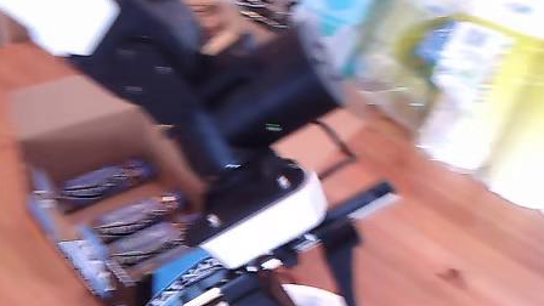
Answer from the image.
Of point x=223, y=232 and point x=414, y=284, point x=223, y=232 is higher.
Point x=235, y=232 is 231 mm above the work surface.
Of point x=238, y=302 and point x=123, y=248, point x=123, y=248 is lower.
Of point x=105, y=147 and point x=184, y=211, point x=105, y=147 is higher.
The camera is 432 mm above the work surface.
